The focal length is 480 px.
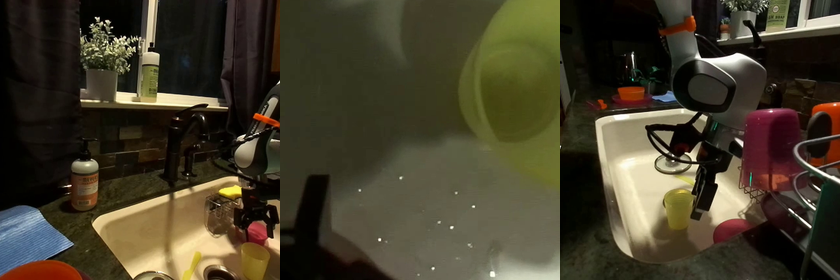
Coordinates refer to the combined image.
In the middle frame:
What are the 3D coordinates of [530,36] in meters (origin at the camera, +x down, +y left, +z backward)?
(-0.049, -0.051, -0.233)

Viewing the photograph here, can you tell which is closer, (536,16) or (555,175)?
(555,175)

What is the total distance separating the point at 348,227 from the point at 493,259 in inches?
3.03

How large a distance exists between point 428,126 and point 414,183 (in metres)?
0.03

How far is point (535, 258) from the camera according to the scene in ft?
0.83

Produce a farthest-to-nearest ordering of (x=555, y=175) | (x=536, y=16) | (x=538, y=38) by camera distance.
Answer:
(x=538, y=38)
(x=536, y=16)
(x=555, y=175)

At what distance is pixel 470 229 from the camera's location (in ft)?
0.82

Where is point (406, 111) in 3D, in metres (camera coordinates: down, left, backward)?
(-0.015, 0.007, -0.246)

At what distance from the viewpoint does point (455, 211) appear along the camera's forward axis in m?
0.25

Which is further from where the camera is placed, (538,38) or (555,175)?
(538,38)

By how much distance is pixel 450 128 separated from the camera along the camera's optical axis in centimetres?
24.8

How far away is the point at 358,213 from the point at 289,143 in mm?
51

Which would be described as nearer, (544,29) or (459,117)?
(544,29)

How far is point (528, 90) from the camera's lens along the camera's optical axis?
0.25 metres

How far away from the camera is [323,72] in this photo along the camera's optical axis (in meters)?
0.24

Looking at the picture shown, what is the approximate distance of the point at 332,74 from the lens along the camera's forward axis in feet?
0.79

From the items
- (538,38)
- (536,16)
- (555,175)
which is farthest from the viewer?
(538,38)

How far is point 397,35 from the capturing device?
0.24 meters

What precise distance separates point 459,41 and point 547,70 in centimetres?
4.6

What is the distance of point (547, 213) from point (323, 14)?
0.503 ft

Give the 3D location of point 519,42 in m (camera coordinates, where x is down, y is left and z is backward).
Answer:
(-0.047, -0.047, -0.240)

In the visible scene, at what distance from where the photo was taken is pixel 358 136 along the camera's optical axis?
0.24 metres

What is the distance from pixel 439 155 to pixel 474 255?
5.4 cm
